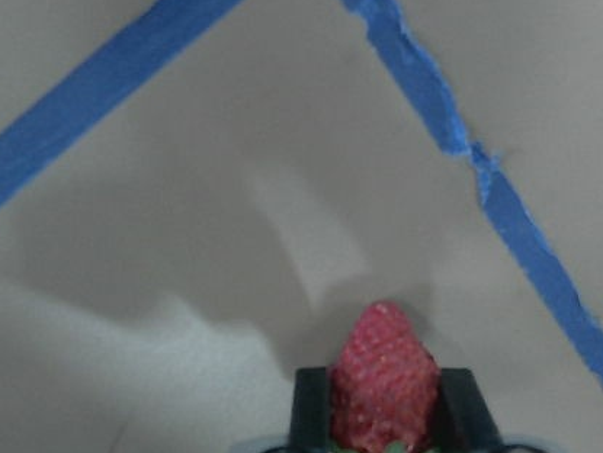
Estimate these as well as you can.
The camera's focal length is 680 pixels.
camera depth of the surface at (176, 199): 14 cm
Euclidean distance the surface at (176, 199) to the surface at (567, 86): 10 cm
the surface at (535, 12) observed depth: 15 cm
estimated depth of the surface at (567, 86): 16 cm
